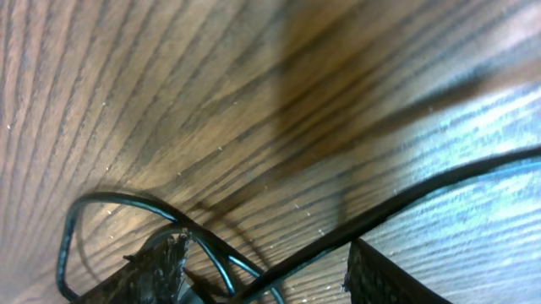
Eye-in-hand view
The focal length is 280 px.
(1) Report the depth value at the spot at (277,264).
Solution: 118 millimetres
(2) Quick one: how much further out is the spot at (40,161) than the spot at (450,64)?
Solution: 62 millimetres
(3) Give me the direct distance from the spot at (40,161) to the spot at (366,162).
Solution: 148 millimetres
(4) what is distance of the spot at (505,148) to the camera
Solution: 76 millimetres
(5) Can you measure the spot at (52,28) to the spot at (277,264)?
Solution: 124 millimetres
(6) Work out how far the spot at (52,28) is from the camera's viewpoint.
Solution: 94 millimetres
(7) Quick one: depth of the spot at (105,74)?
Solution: 98 millimetres
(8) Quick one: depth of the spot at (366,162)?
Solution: 89 millimetres
